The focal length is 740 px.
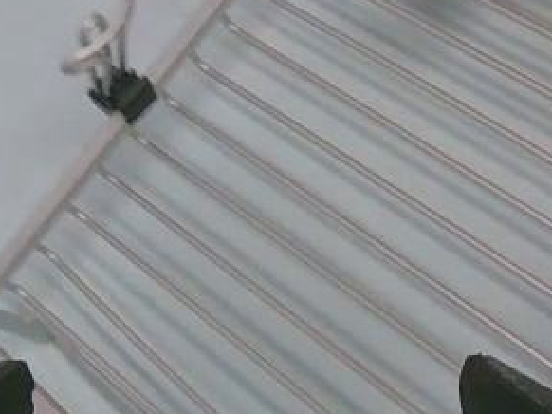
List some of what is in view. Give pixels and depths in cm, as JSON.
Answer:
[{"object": "black clip", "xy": [124, 94], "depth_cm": 33.7}]

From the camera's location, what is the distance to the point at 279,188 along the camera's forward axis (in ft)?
1.257

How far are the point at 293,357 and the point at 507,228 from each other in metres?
0.118

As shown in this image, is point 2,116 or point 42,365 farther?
point 2,116

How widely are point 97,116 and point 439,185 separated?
0.635ft

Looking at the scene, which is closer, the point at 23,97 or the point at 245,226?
the point at 245,226

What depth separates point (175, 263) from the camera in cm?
38.3

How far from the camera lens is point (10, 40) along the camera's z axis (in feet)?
1.498

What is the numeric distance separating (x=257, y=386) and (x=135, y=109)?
142 millimetres

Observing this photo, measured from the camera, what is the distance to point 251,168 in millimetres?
390

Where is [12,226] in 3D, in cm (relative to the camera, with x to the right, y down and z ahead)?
(-14.9, 1.1, 41.4)

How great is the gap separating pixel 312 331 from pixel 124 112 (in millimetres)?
134

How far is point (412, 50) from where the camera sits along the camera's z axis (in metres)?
0.391

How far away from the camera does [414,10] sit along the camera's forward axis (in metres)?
0.397

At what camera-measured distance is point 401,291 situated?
0.352 metres

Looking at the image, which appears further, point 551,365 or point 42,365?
point 42,365

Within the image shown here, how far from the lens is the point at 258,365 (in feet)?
1.167

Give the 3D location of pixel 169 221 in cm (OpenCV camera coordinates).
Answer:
(-5.5, 0.8, 38.6)
